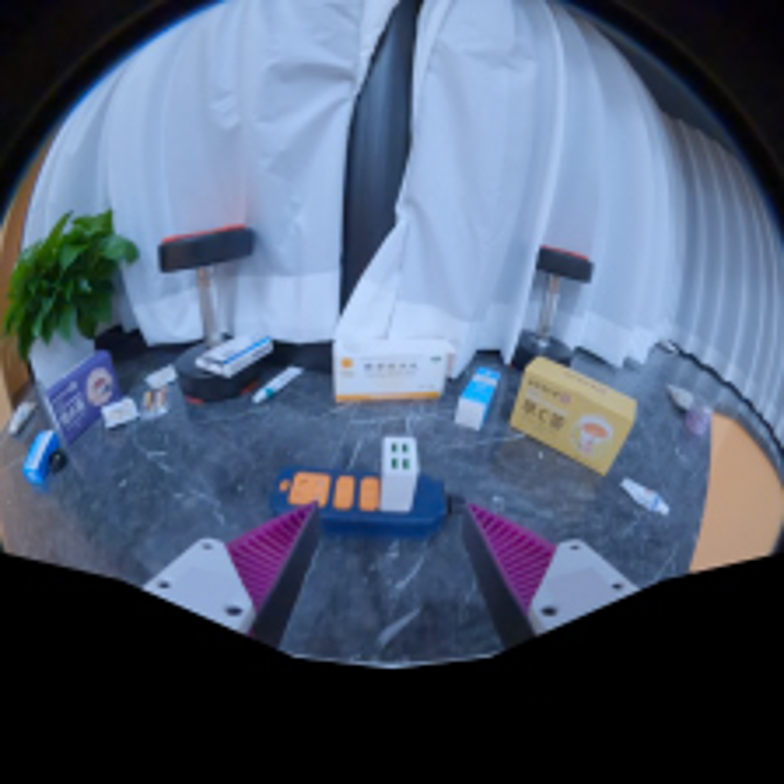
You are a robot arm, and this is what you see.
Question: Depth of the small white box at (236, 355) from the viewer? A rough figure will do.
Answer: 42 centimetres

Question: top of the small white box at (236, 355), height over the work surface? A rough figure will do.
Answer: 8 centimetres

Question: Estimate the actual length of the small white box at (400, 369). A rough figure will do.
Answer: 17 centimetres

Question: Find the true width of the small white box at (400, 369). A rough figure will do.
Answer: 9 centimetres

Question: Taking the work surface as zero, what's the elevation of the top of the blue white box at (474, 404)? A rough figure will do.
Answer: 4 centimetres

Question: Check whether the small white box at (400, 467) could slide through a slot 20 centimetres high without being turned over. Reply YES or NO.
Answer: YES

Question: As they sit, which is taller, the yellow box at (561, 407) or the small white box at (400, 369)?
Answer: the yellow box

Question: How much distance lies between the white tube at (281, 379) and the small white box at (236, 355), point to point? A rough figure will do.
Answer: 10 centimetres

